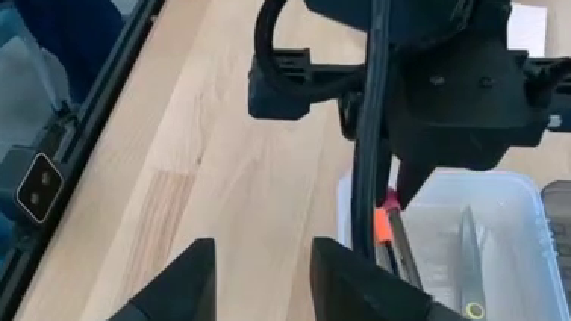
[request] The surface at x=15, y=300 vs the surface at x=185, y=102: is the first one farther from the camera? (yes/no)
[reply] No.
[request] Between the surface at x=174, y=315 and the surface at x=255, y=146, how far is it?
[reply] About 35.0 centimetres.
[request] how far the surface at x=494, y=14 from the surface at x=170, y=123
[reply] About 28.0 centimetres.
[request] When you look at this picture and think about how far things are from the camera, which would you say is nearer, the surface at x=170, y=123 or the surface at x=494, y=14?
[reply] The surface at x=494, y=14.
